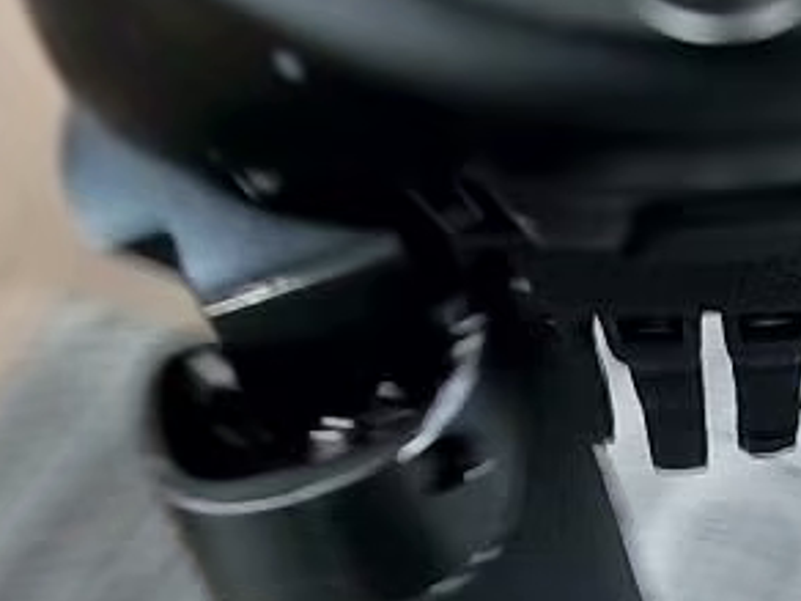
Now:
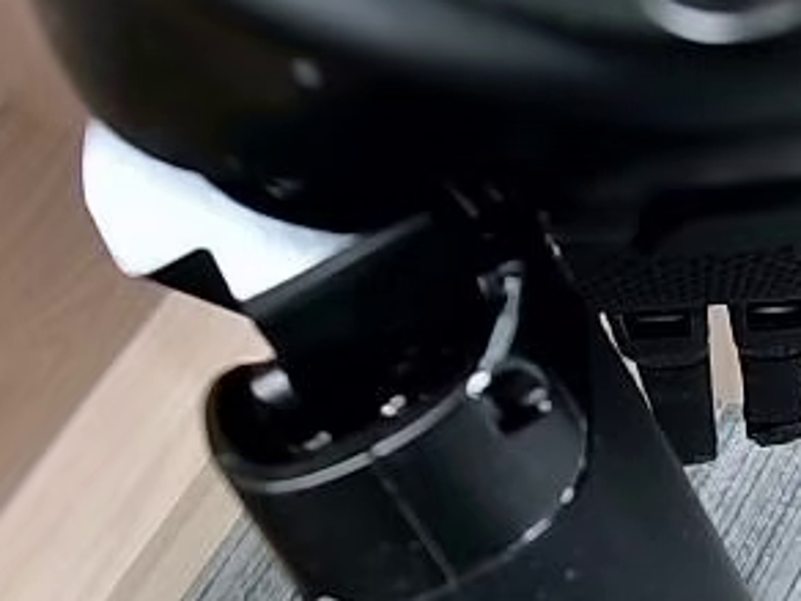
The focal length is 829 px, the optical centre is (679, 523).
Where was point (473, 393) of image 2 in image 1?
moved
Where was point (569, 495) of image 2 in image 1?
moved
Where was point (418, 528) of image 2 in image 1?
on the gripper
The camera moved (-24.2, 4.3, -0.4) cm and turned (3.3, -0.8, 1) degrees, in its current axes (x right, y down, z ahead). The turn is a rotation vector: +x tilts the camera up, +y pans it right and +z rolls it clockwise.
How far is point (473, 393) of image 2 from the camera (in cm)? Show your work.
Same point in image 1: it moved, so can't triangulate
Depth by eye ≈ 5.4 cm
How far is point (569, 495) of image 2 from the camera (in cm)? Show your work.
Same point in image 1: it moved, so can't triangulate
Depth by eye ≈ 6.0 cm
